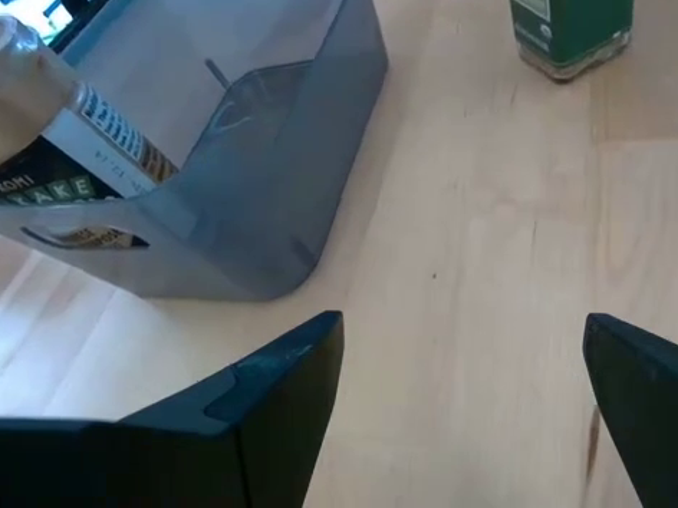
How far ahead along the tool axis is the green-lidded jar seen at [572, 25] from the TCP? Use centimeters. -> The green-lidded jar seen at [572, 25]: 13.8 cm.
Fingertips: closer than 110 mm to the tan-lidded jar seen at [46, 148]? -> Nope.
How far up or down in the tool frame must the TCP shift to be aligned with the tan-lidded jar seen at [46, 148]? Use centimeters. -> The gripper's vertical error to the tan-lidded jar seen at [46, 148], expressed in its own frame, is 3.5 cm up.
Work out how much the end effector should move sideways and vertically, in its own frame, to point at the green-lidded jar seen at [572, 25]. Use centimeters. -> Shift 6.4 cm to the right and 8.2 cm up.
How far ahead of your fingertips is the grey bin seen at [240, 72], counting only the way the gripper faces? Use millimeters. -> Something like 247 mm.
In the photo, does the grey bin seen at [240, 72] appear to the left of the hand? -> Yep.
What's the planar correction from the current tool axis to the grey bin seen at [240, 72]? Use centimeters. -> The in-plane displacement from the gripper axis to the grey bin seen at [240, 72] amounts to 12.8 cm to the left and 6.4 cm up.
